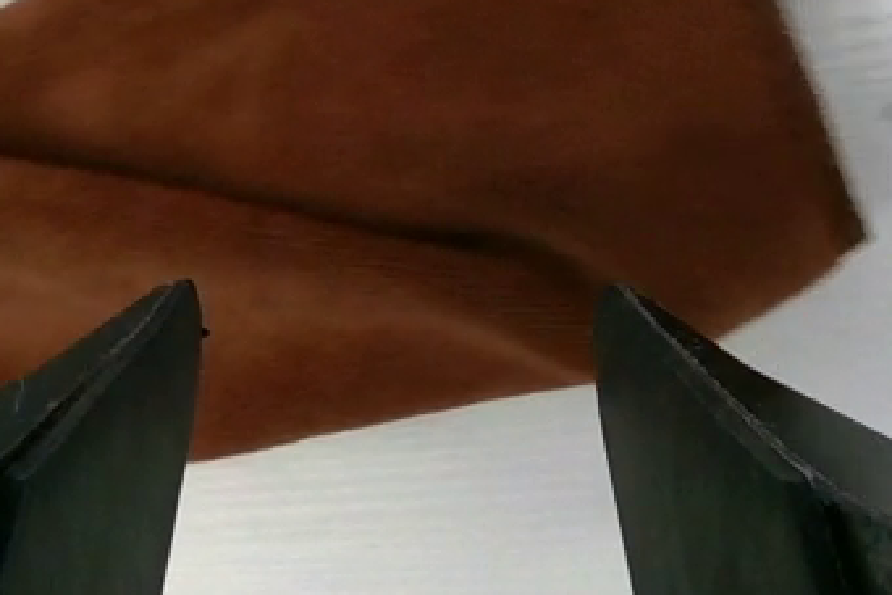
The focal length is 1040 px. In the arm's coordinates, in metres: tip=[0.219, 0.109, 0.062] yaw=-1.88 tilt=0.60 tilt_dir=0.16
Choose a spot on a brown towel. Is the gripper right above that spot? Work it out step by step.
Brown towel: at (449, 72)
Where the gripper would land: (471, 202)
Error right in the picture ≈ -0.004 m
Error up in the picture ≈ 0.025 m
Picture right, in the arm's axes = (cos(yaw), sin(yaw)) = (cos(-1.88), sin(-1.88)) = (-0.304, -0.953)
Picture up, in the arm's axes = (-sin(yaw), cos(yaw)) = (0.953, -0.304)
Move = error right × picture right + error up × picture up = -0.004 × (-0.304, -0.953) + 0.025 × (0.953, -0.304) = (0.025, -0.004) m
Goal = tip + move = (0.219, 0.109) + (0.025, -0.004) = (0.244, 0.105) m
Length of the move = √(0.025² + (-0.004)²) = 0.025 m
Lined up (within 0.02 m)? 0.025 ≥ 0.02, so no
